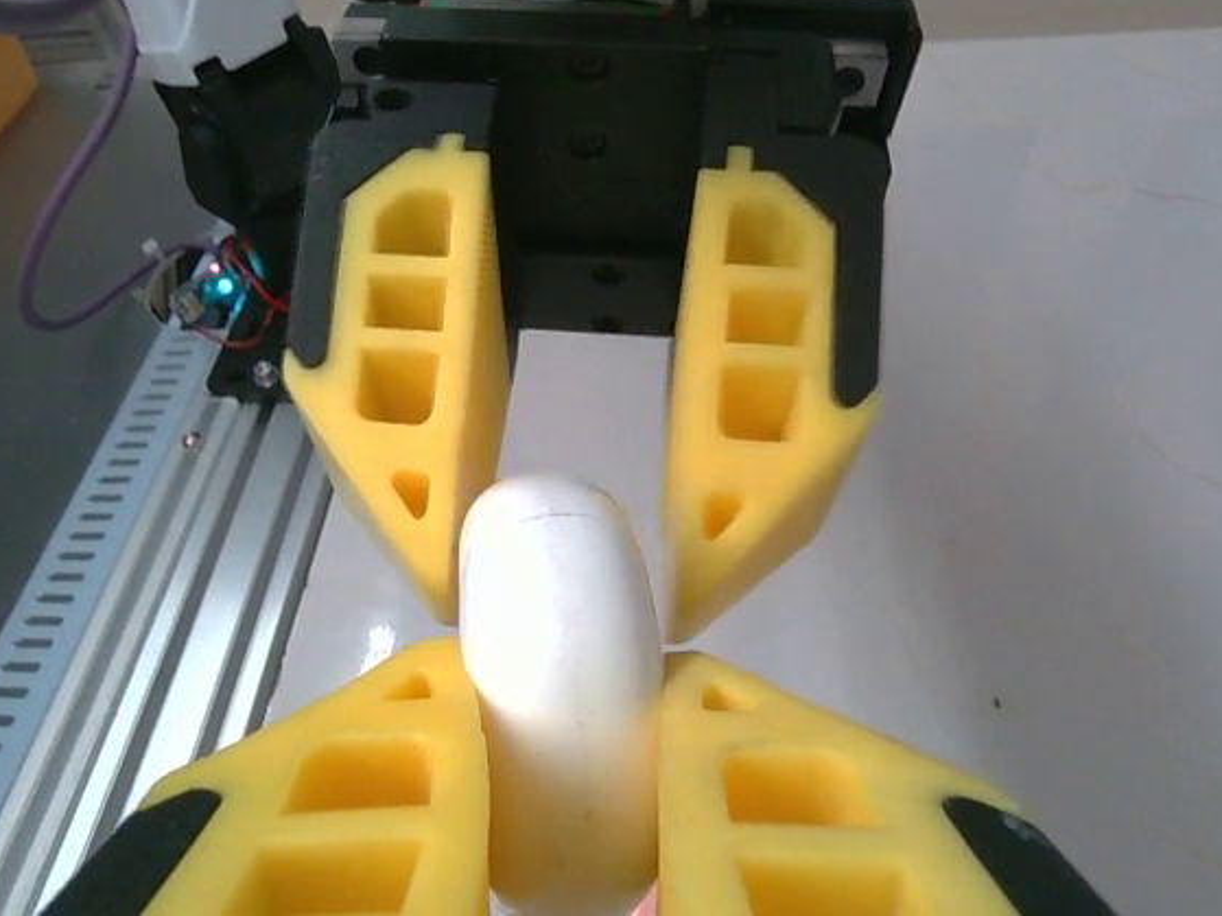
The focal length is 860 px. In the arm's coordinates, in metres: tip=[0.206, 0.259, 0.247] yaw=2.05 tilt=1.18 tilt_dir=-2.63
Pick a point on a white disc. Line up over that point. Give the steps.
White disc: at (560, 674)
Spot straight below the gripper: (578, 699)
Offset right in the image ~ 0.000 m
Offset up in the image ~ -0.006 m (as if seen from straight overhead; perspective puts the point's pixel above the landing spot)
Image right, in the arm's axes = (cos(yaw), sin(yaw)) = (cos(2.05), sin(2.05)) = (-0.461, 0.887)
Image up, in the arm's axes = (-sin(yaw), cos(yaw)) = (-0.887, -0.461)
Move = offset right * image right + offset up * image up = 0.000 * (-0.461, 0.887) + (-0.006) * (-0.887, -0.461) = (0.005, 0.003) m
New position = tip + move = (0.206, 0.259) + (0.005, 0.003) = (0.211, 0.262) m
Distance to move = sqrt(0.005**2 + 0.003**2) = 0.006 m
Already lined up (within 0.02 m)? 0.006 < 0.02, so yes
